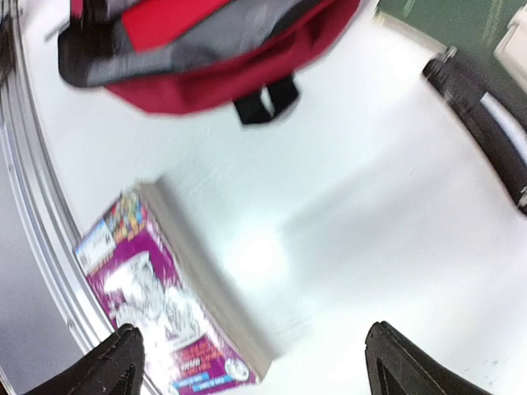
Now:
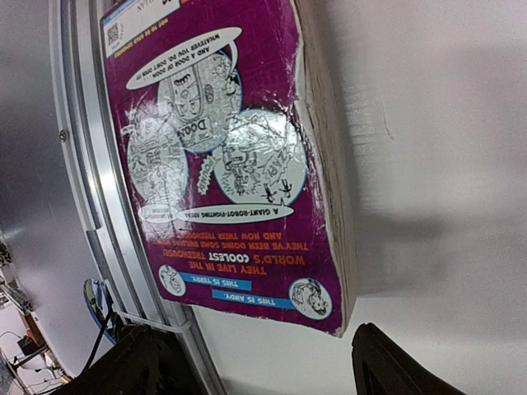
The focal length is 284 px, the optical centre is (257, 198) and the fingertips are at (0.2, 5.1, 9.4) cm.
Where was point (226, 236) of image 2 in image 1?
[184, 354]
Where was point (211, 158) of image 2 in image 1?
[160, 318]
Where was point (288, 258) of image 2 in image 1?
[215, 354]
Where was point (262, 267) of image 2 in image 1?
[207, 363]
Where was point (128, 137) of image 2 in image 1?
[115, 318]
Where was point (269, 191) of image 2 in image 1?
[191, 325]
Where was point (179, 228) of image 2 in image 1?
[161, 359]
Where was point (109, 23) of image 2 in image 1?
[79, 254]
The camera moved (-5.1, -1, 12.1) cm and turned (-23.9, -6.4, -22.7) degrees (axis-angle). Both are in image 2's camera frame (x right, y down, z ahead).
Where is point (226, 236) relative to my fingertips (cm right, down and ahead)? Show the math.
Match in image 1: (184, 354)
Lens distortion: too large to triangulate
Estimated depth ≈ 13.5 cm
Right of the camera = (x - centre x) * depth / focal length = (226 - 257) * 13.5 / 284 = -1.5 cm
Down from the camera = (y - centre y) * depth / focal length = (236 - 198) * 13.5 / 284 = 1.8 cm
Offset = (right, down, depth) - fingertips = (-1.5, 1.8, 13.5) - (0.2, 5.1, 9.4) = (-1.7, -3.3, 4.1) cm
Between the fingers? no
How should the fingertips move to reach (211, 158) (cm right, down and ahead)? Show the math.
Match in image 1: (160, 318)
Lens distortion: too large to triangulate
Estimated depth ≈ 12.6 cm
Right of the camera = (x - centre x) * depth / focal length = (211 - 257) * 12.6 / 284 = -2.0 cm
Down from the camera = (y - centre y) * depth / focal length = (158 - 198) * 12.6 / 284 = -1.8 cm
Offset = (right, down, depth) - fingertips = (-2.0, -1.8, 12.6) - (0.2, 5.1, 9.4) = (-2.2, -6.9, 3.2) cm
Between the fingers? no
